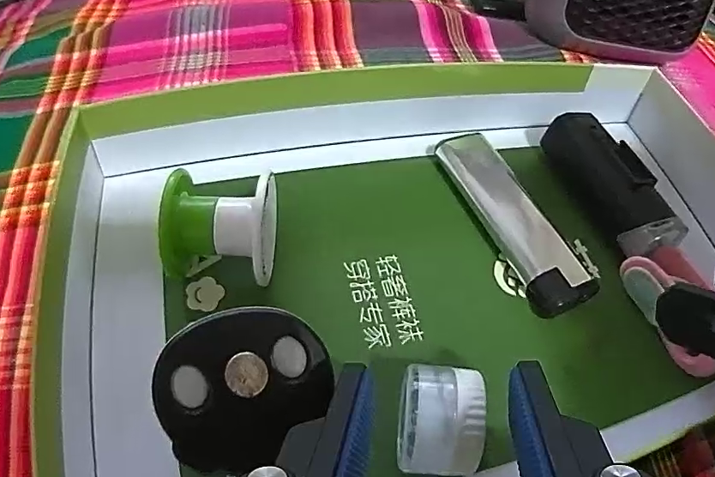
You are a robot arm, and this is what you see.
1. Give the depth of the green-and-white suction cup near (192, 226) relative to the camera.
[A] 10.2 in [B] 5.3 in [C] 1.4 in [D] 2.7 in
B
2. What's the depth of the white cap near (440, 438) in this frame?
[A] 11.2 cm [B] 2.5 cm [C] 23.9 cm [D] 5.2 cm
A
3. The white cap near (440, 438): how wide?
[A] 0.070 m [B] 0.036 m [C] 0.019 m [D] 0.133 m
C
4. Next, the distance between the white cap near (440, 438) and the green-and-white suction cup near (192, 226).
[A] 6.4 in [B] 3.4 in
B
